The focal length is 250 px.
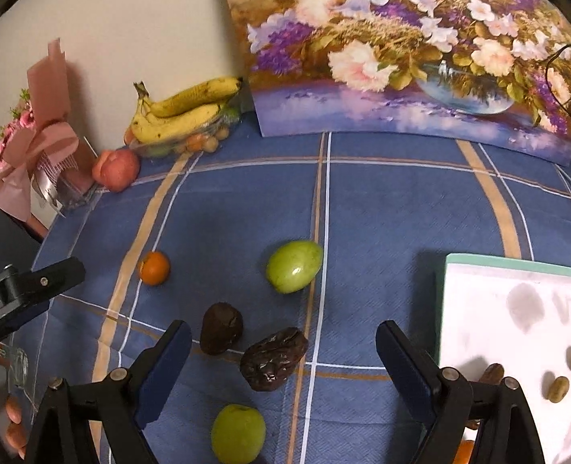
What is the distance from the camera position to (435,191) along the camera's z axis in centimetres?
23.3

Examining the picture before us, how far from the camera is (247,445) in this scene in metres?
0.116

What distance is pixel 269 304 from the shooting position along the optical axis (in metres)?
0.204

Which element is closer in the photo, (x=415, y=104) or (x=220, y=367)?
(x=220, y=367)

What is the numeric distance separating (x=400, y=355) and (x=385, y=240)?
0.486 feet

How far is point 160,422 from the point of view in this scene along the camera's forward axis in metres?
0.152

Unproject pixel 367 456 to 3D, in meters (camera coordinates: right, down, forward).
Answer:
(0.062, 0.161, 0.116)

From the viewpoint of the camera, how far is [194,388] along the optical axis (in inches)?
6.69

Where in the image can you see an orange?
[460, 460]

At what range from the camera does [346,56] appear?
0.248m

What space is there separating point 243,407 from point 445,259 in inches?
7.40

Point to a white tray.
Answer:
(517,264)

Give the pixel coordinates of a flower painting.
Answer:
[404, 51]

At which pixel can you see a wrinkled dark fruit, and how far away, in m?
(274, 358), 0.154 m

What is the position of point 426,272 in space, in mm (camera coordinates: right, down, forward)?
(124, 33, 189)

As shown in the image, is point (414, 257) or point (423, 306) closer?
point (423, 306)

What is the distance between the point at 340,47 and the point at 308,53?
4.1cm

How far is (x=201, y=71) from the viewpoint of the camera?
0.345 m

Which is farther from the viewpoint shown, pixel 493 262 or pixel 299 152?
pixel 299 152

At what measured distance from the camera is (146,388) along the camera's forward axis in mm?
60

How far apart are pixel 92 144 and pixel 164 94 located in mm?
286
